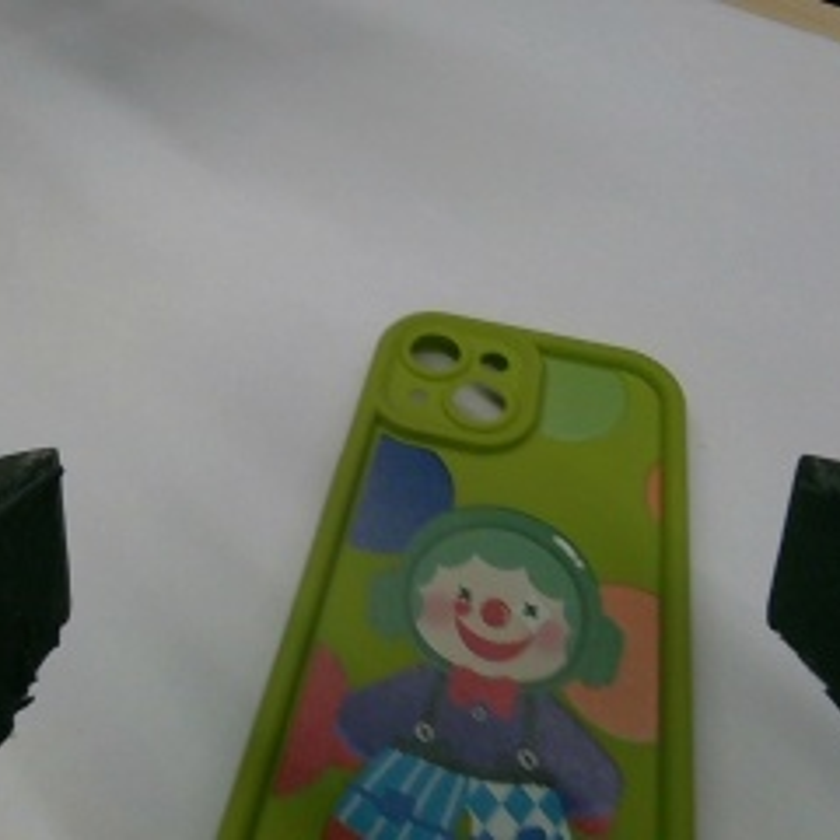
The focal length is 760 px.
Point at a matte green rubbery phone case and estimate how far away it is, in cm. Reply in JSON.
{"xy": [474, 712], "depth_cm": 13.5}
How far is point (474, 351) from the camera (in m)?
0.188
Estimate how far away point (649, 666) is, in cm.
14.0
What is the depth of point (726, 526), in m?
0.170
